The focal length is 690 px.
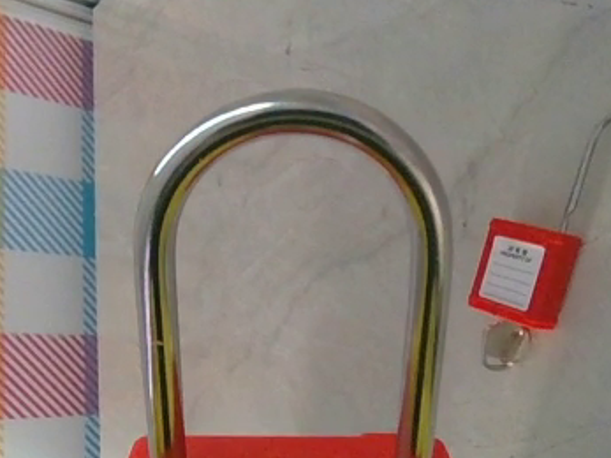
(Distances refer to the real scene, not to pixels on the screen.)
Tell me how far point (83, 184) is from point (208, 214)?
11.15 inches

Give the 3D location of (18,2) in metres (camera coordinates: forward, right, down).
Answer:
(0.773, -0.315, -0.247)

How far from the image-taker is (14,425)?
666mm

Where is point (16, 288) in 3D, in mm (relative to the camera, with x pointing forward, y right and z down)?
(702, -300, 61)

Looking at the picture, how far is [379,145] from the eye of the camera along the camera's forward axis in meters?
0.07

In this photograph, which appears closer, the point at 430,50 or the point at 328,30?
the point at 430,50

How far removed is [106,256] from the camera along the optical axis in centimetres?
68.6

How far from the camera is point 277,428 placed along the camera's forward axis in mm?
464

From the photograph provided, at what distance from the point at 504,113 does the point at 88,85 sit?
0.58 metres

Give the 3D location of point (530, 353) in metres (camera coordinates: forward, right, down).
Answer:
(0.335, 0.109, 0.060)

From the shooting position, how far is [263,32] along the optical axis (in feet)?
1.74

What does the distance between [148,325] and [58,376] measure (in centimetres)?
69.9

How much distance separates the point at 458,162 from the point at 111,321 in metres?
0.41

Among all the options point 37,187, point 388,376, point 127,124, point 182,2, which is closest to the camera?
point 388,376

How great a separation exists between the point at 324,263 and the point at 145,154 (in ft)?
0.90

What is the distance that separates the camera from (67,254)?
748 mm

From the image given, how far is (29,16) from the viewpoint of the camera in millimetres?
783

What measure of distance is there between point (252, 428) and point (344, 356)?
4.15 inches

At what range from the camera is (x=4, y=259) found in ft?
2.30

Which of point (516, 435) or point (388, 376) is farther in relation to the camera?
point (388, 376)

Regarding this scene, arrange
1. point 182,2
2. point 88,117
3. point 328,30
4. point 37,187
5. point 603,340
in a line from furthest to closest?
point 88,117
point 37,187
point 182,2
point 328,30
point 603,340

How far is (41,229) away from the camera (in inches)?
28.93

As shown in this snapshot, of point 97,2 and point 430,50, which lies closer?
point 430,50
